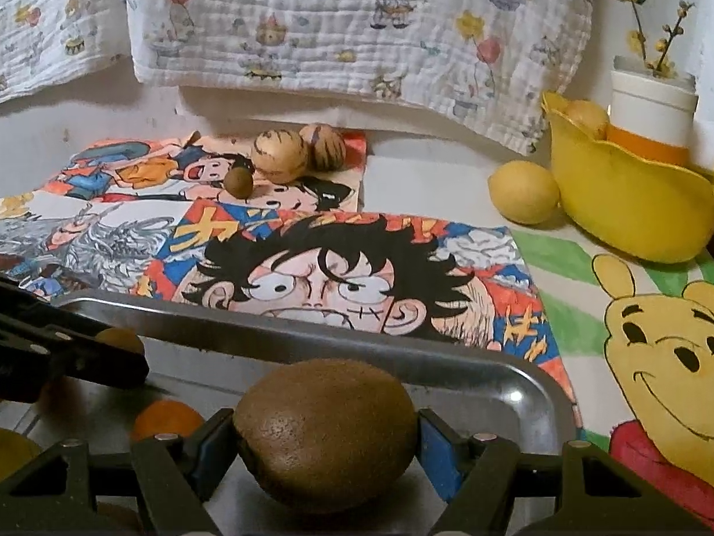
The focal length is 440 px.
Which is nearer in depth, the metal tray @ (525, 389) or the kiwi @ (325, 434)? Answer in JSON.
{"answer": "kiwi"}
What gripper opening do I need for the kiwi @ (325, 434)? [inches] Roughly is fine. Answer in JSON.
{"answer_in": 2}
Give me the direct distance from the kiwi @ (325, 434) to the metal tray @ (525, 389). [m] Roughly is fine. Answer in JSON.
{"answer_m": 0.12}
